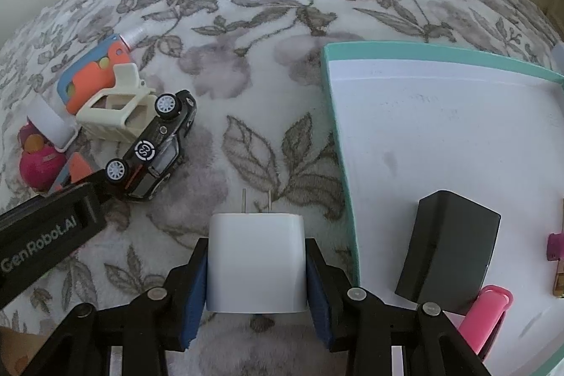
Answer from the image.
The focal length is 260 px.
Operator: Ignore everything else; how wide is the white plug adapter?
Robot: 39 mm
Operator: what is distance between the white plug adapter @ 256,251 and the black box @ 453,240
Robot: 85 mm
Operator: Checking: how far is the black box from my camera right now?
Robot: 83 mm
